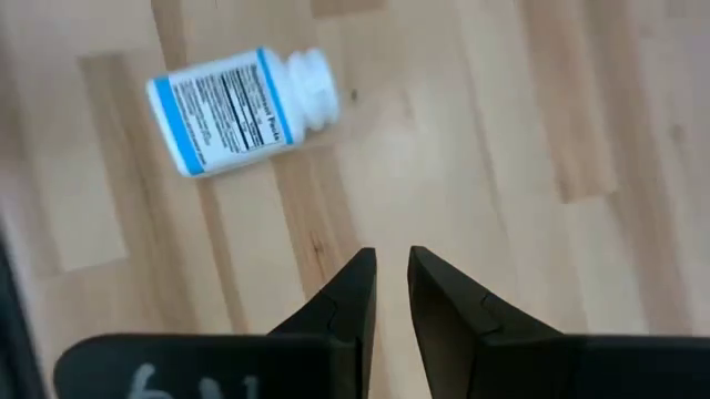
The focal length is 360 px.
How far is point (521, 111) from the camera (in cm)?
22.2
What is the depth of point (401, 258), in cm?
20.8
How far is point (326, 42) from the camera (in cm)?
19.7
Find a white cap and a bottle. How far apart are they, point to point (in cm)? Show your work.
White cap: pixel (308, 70), depth ~ 16.7 cm
Bottle: pixel (237, 105), depth ~ 15.7 cm
Difference across the image ~ 3.5 cm
Depth difference = 16.7 - 15.7 = 1.0 cm
Straight-line distance = sqrt(difference across the image**2 + depth difference**2) = sqrt(3.5**2 + 1.0**2) = 3.6 cm
